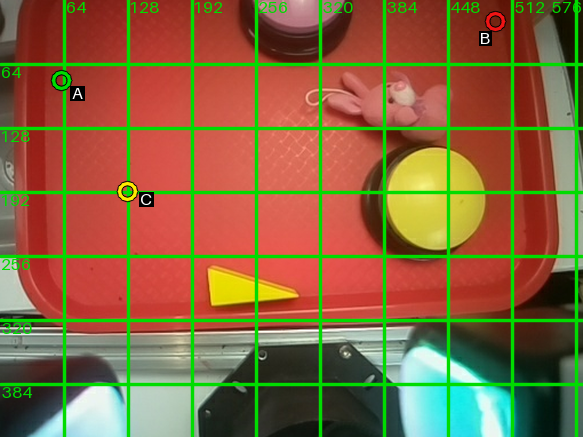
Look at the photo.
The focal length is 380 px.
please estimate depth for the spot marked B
About 352 mm.
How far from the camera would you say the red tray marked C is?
About 315 mm.
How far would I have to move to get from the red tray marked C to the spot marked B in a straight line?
About 368 mm.
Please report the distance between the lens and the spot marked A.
About 322 mm.
